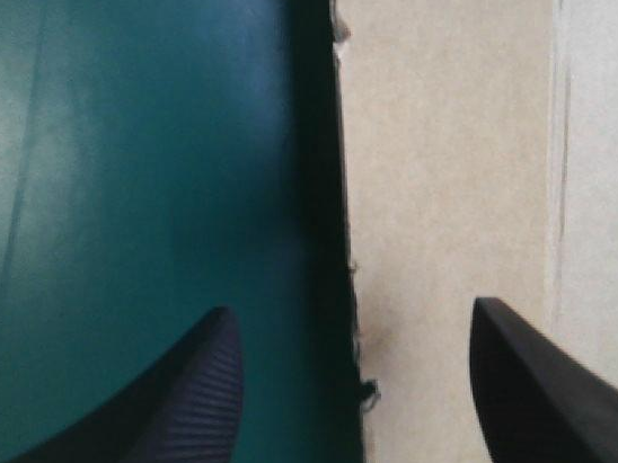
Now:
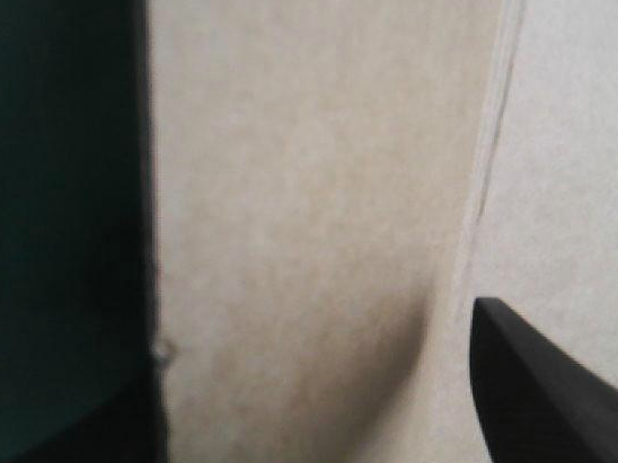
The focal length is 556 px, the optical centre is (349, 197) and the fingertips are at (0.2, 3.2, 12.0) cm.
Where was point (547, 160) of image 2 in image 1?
[612, 190]
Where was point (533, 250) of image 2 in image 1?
[615, 263]
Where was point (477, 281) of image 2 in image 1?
[569, 287]
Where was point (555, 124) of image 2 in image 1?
[613, 163]
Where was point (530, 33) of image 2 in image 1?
[577, 100]
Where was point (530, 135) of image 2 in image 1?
[593, 172]
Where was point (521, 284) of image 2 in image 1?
[609, 291]
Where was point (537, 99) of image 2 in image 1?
[593, 145]
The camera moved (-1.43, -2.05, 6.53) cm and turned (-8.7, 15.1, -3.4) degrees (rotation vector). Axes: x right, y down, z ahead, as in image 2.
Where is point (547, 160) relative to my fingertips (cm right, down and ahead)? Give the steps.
In image 1: (612, 190)
Lens distortion: small
Corrected for the turn = (612, 190) rotated by (8.7, -15.1, 3.4) degrees = (453, 119)
Shift in x = 453 - 547 = -94 px
Pixels from centre = 453 - 349 = 104 px
Depth = (focal length * move right - pixels from centre * move ahead) / shift = (556 * (-1.43) - 104 * 6.53) / (-94) = (-795.08 - 679.12) / (-94) = -1474.2 / (-94) = 15.7 cm
Right of the camera = (x - centre x) * depth / focal length = (547 - 349) * 15.7 / 556 = 5.6 cm
Down from the camera = (y - centre y) * depth / focal length = (160 - 197) * 15.7 / 556 = -1.0 cm
From the fingertips = (right, down, depth) - fingertips = (5.6, -1.0, 15.7) - (0.2, 3.2, 12.0) = (5.4, -4.2, 3.7) cm
Between the fingers? no
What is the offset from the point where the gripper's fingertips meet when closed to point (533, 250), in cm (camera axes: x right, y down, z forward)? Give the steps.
In image 1: (615, 263)
Lens distortion: small
Corrected for the turn = (615, 263) rotated by (8.7, -15.1, 3.4) degrees = (449, 186)
Shift in x = 449 - 533 = -84 px
Pixels from centre = 449 - 349 = 100 px
Depth = (focal length * move right - pixels from centre * move ahead) / shift = (556 * (-1.43) - 100 * 6.53) / (-84) = (-795.08 - 653) / (-84) = -1448.08 / (-84) = 17.2 cm
Right of the camera = (x - centre x) * depth / focal length = (533 - 349) * 17.2 / 556 = 5.7 cm
Down from the camera = (y - centre y) * depth / focal length = (250 - 197) * 17.2 / 556 = 1.6 cm
From the fingertips = (right, down, depth) - fingertips = (5.7, 1.6, 17.2) - (0.2, 3.2, 12.0) = (5.5, -1.6, 5.2) cm
Between the fingers? no
